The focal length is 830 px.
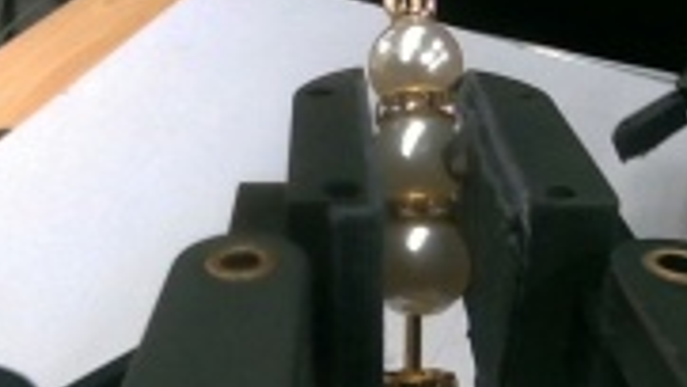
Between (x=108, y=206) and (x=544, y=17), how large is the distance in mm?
954

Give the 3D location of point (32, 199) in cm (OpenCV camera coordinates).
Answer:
(-17.3, 0.3, 46.2)

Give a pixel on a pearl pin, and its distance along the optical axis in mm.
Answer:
(415,168), 101 mm

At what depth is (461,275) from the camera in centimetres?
10.1

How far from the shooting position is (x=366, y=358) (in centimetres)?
8.9

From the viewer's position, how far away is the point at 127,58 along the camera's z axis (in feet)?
1.877

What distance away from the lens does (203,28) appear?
604 millimetres

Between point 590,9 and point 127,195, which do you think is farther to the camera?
point 590,9

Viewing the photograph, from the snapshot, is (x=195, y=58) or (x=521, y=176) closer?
(x=521, y=176)

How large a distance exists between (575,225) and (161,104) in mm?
475

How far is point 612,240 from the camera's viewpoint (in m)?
0.085

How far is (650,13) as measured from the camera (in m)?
1.171

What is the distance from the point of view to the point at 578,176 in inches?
3.48

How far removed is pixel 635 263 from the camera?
0.079 metres

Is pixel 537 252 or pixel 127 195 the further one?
pixel 127 195

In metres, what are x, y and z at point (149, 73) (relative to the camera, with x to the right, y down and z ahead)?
(-0.129, -0.080, 0.557)

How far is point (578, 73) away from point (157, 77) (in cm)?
28.7
